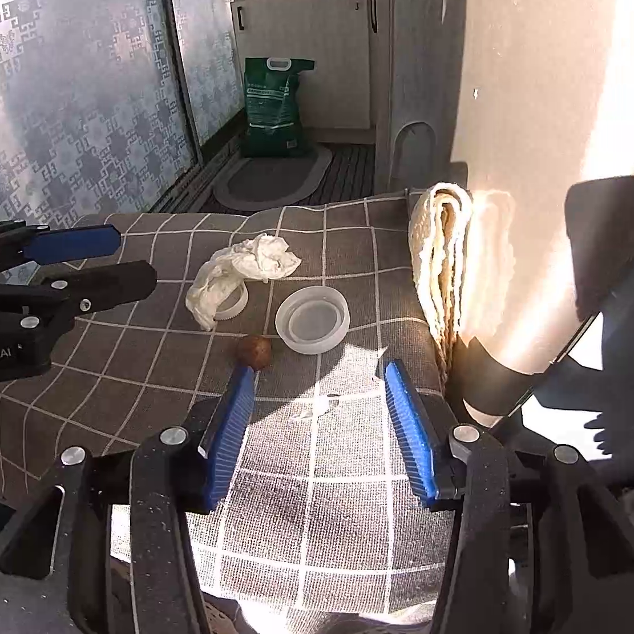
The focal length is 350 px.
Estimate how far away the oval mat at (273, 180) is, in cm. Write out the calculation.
Physical size ≈ 42.4 cm
Endpoints: (212, 192), (326, 170)
Apparent size = √((326 - 212)² + (192 - 170)²) = 116 px
Depth = focal length · physical size / apparent size = 350 · 42.4 / 116 = 127.9 cm
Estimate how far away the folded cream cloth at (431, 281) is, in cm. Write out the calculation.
Physical size ≈ 2.7 cm
Endpoints: (412, 280), (462, 285)
Apparent size = √((462 - 412)² + (285 - 280)²) = 50 px
Depth = focal length · physical size / apparent size = 350 · 2.7 / 50 = 18.9 cm
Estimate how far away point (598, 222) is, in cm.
7.3
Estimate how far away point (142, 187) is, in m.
0.838
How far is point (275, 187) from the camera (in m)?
1.183
